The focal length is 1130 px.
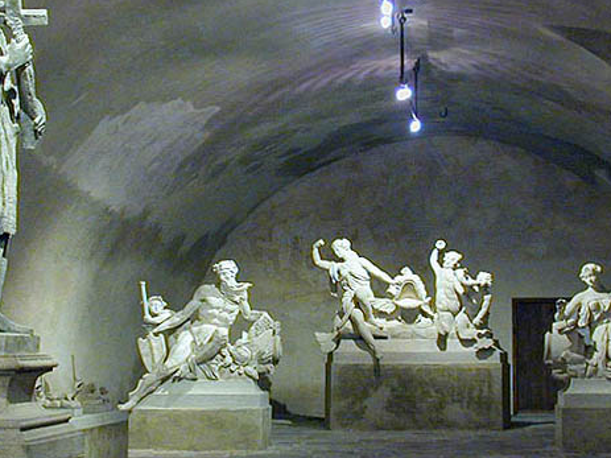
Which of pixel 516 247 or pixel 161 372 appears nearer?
pixel 161 372

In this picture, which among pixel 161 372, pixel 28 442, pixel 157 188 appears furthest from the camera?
pixel 157 188

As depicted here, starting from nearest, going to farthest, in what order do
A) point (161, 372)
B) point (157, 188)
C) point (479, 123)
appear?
point (161, 372)
point (157, 188)
point (479, 123)

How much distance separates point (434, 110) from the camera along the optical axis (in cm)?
1892

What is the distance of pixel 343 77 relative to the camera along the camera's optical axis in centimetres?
1591

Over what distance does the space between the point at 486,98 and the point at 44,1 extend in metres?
9.15

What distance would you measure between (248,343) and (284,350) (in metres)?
6.74

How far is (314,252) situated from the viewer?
1690 centimetres

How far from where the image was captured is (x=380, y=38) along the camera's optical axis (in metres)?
14.4

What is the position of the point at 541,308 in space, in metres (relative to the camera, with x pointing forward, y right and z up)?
(21.38, 4.51, -1.51)

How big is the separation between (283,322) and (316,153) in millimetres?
3316

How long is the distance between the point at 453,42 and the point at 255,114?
3.19m

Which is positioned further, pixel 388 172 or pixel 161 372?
pixel 388 172

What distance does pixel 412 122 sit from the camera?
59.6 feet

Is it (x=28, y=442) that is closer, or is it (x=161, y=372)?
(x=28, y=442)

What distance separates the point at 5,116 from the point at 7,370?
136 centimetres

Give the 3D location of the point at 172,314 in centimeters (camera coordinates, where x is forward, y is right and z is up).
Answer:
(1473, -172, -111)

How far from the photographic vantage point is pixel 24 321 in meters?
14.1

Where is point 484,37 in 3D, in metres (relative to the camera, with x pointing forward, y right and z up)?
(13.95, 2.23, 2.38)

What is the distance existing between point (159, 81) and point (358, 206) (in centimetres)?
861

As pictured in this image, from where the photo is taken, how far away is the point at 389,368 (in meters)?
16.7

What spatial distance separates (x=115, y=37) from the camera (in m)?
11.4

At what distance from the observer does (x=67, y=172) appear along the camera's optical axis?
13285mm
